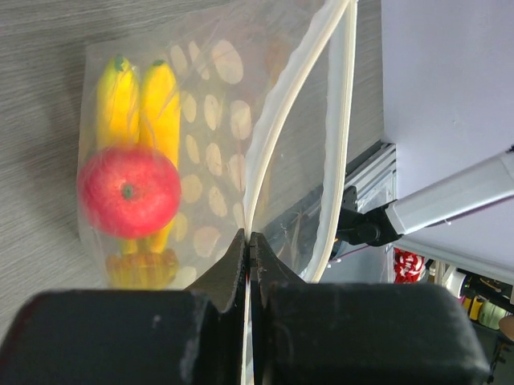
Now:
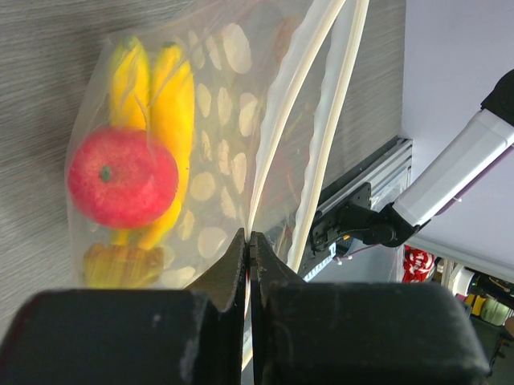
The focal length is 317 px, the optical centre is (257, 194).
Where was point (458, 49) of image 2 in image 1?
[433, 56]
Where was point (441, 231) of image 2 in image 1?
[430, 233]
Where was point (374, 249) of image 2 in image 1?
[363, 252]
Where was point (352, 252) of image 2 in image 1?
[341, 255]
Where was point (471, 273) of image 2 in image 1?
[463, 275]
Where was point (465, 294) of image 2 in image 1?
[458, 296]
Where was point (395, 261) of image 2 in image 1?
[385, 263]
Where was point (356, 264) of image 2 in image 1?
[345, 266]
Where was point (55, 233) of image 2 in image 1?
[43, 237]
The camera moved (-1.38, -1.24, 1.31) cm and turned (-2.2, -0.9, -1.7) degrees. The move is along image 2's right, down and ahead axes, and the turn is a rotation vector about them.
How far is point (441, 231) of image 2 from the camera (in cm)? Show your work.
In image 1: (430, 233)
Lens distortion: small
Without the rotation = (430, 233) rotated by (2.2, 0.9, 1.7) degrees = (435, 226)
Parallax in x = 435 - 441 = -6 px, too small to triangulate
Estimated depth ≈ 82.7 cm
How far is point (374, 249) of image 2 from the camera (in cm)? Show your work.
In image 1: (363, 252)
Lens distortion: small
Without the rotation = (363, 252) rotated by (2.2, 0.9, 1.7) degrees = (366, 243)
Parallax in x = 366 - 374 = -8 px, too small to triangulate
Estimated depth ≈ 78.7 cm
